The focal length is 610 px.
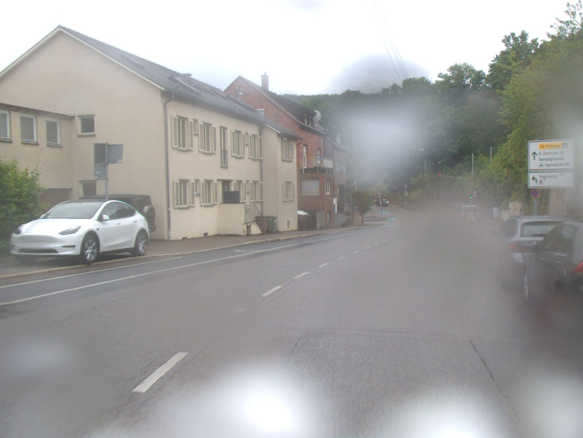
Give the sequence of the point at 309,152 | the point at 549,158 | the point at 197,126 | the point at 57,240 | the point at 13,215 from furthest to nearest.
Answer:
the point at 309,152 → the point at 197,126 → the point at 549,158 → the point at 13,215 → the point at 57,240

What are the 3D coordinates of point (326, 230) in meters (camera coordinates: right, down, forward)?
(2.52, 0.76, 43.46)

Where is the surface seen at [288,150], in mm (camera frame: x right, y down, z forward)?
(-183, -4647, 43318)

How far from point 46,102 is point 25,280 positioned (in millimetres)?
18387

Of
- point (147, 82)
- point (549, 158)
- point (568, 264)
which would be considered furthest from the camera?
point (147, 82)

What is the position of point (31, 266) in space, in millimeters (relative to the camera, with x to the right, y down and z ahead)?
(-6145, 1077, 14807)

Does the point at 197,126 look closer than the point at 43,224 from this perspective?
No

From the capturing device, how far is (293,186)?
143 ft

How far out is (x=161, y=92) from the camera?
27470mm

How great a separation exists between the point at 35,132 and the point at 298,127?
2730cm

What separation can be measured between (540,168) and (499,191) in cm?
5208

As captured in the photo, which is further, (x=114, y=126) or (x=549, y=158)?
(x=114, y=126)

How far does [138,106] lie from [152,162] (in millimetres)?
2501

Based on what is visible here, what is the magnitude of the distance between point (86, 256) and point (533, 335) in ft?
37.5

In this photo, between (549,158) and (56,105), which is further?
(56,105)

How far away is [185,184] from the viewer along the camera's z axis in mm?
30031

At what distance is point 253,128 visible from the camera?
3943 centimetres

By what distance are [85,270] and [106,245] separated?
1.85 meters

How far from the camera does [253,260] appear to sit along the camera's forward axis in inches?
697

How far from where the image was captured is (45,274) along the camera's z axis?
1362 cm

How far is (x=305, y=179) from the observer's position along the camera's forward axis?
51431mm

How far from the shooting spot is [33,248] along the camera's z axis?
49.5ft

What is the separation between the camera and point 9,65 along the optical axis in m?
28.7
